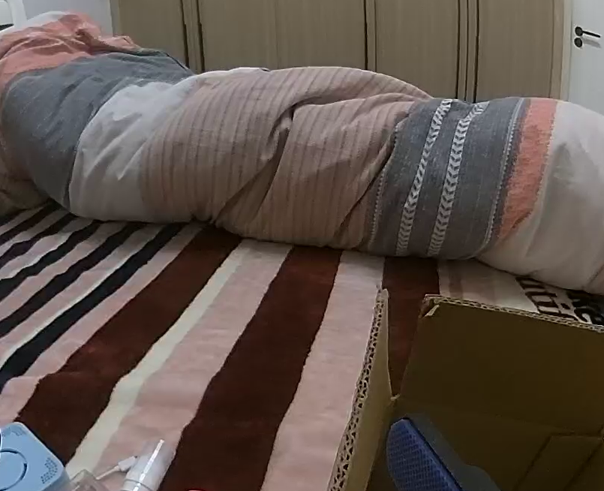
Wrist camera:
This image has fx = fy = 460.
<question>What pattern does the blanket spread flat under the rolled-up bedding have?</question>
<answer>It has stripes in pink, dark brown, cream and black.</answer>
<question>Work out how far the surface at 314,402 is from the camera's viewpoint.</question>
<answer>The surface at 314,402 lies at roughly 14.6 inches from the camera.</answer>
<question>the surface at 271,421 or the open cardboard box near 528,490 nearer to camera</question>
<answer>Between the open cardboard box near 528,490 and the surface at 271,421, the nearer to the camera turns out to be the open cardboard box near 528,490.</answer>
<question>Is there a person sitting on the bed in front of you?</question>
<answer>No, nobody is sitting on the bed.</answer>
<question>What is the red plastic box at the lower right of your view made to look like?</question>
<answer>It's a brown cardboard box, not red plastic.</answer>
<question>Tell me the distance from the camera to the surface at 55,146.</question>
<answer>Judging by eye, the surface at 55,146 is 23.8 inches from the camera.</answer>
